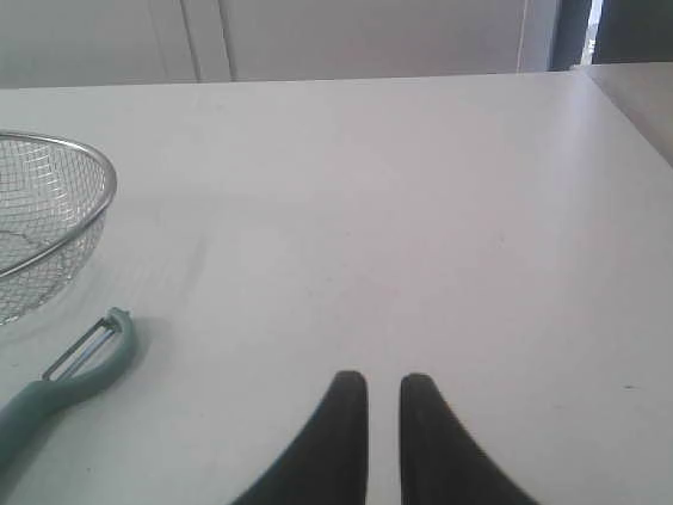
1. If the peeler gets towed away from the middle of the image, which side goes last, left or right?
(A) right
(B) left
(A) right
2. With col = 1 - int(2 * x / width), which index would the peeler get, column 1 or column 0?
(A) column 1
(B) column 0
(A) column 1
